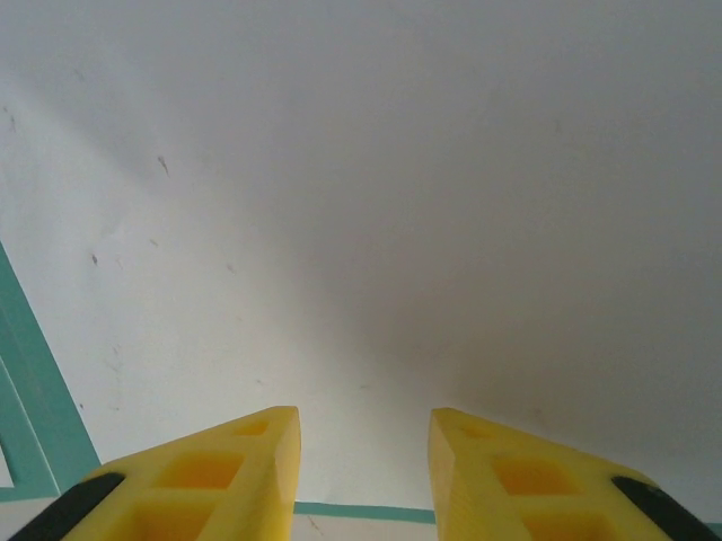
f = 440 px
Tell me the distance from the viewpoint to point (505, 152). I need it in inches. About 3.3 in.
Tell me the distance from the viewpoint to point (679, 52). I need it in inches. About 2.8 in.
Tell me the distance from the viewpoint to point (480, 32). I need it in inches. About 3.1 in.
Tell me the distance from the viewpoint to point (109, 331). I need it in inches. About 5.4 in.
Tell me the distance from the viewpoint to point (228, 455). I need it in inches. About 2.8 in.
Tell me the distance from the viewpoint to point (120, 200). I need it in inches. About 4.7 in.
